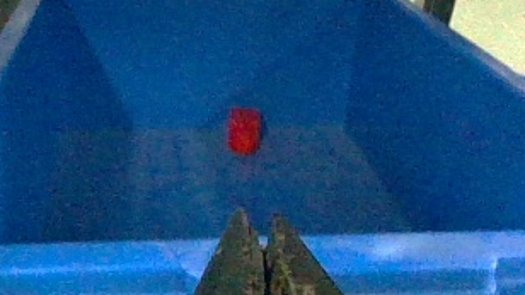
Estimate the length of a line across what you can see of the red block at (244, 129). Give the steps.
Real span ≈ 4.9 cm
Opposite edges: (244, 108), (244, 154)
Span in pixels = 154 − 108 = 46 px
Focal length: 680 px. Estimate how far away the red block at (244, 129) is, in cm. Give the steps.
Distance = focal length × real span ÷ span in pixels = 680 × 4.9 ÷ 46 = 72.4 cm
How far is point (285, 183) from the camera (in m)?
0.659
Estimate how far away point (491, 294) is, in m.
0.264
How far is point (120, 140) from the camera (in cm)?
72.6
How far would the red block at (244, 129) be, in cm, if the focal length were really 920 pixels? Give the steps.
Distance = focal length × real span ÷ span in pixels = 920 × 4.9 ÷ 46 = 98.0 cm
